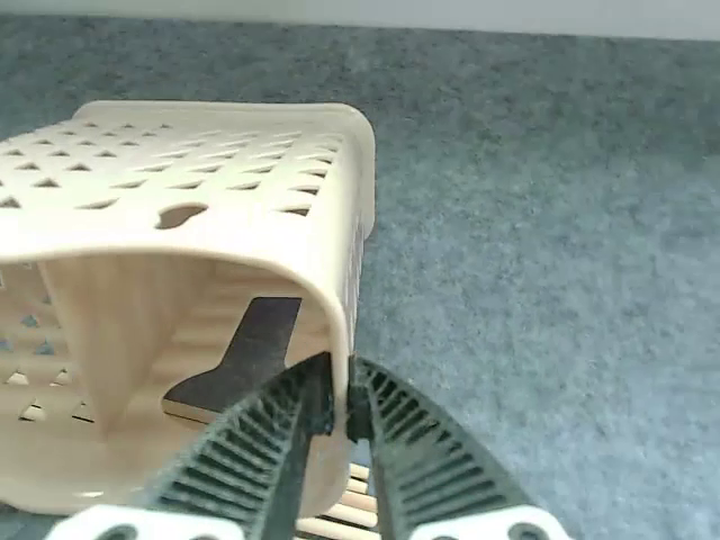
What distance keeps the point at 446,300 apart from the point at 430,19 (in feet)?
0.685

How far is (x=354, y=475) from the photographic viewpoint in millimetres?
211

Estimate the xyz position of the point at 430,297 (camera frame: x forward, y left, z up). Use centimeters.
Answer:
(25.5, -2.9, -1.4)

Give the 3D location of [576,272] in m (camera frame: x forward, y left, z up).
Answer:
(0.260, -0.104, -0.001)

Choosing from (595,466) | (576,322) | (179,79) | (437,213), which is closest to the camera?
(595,466)

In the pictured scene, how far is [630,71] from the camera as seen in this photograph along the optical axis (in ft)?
1.082

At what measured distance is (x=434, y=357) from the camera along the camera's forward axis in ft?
0.786

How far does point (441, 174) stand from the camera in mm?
292

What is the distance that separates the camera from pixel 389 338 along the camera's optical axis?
0.802 ft

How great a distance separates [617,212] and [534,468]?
0.146 m

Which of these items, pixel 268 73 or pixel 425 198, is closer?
pixel 425 198

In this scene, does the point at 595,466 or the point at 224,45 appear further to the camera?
the point at 224,45

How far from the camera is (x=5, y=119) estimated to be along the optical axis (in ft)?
1.056

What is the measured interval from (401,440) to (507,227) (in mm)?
198

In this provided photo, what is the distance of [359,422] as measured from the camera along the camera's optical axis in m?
0.111

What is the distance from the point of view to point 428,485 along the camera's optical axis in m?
0.085

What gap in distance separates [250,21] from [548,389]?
31.2 centimetres

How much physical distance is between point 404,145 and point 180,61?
0.167m

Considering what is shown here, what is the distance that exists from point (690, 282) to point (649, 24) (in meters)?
0.188

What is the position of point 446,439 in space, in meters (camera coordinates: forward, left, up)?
(0.096, -0.014, -0.032)

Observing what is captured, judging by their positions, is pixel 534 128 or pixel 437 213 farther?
pixel 534 128

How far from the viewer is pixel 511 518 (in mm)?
75

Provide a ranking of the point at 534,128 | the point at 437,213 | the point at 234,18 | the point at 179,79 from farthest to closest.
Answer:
the point at 234,18, the point at 179,79, the point at 534,128, the point at 437,213
